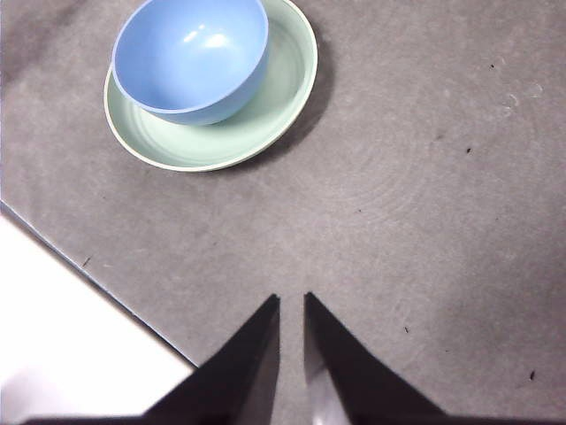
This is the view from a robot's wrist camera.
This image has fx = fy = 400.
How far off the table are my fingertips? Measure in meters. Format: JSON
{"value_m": 0.179}

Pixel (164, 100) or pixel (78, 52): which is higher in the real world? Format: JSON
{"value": "pixel (164, 100)"}

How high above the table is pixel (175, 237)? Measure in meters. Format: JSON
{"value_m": 0.000}

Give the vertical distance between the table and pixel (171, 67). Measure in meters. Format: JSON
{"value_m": 0.018}

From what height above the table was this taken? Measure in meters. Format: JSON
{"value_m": 0.303}

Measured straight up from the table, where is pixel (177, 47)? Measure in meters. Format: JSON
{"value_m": 0.021}

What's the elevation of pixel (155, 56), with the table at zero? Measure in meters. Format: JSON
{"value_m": 0.029}

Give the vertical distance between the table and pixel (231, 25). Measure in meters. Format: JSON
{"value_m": 0.028}

